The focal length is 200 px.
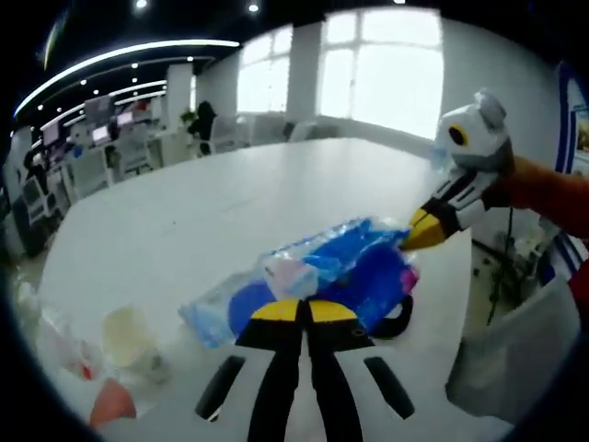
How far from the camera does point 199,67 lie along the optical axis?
13.195ft

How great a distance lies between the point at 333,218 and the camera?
471 millimetres

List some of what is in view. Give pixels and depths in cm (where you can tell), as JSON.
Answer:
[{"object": "white table", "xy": [213, 213], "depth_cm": 45.2}, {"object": "blue plastic packet", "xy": [354, 267], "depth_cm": 14.1}, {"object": "blue disc", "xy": [251, 302], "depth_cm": 24.1}, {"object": "blurred water bottle", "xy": [47, 336]}, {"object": "black cable", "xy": [398, 319]}, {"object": "paper cup", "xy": [124, 336]}]

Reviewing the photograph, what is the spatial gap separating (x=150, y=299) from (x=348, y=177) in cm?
73.5

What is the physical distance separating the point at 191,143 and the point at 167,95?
289.4cm

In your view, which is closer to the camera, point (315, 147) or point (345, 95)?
point (315, 147)

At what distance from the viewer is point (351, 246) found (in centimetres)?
16.1

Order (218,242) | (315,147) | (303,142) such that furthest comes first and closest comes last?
(303,142) > (315,147) > (218,242)

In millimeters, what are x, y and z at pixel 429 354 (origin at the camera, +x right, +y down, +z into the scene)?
(175, 192, 175)

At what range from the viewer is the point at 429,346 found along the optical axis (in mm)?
186

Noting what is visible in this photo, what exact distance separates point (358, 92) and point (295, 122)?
0.978 m

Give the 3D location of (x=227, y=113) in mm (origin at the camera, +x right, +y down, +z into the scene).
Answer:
(-1869, -2562, 4156)

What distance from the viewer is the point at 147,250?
310 millimetres

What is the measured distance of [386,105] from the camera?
1970 millimetres

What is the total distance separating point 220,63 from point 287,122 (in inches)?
146.51

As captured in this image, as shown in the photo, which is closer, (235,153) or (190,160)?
(190,160)

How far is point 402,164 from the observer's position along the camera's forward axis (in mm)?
1095

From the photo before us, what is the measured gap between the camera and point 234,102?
387.5cm
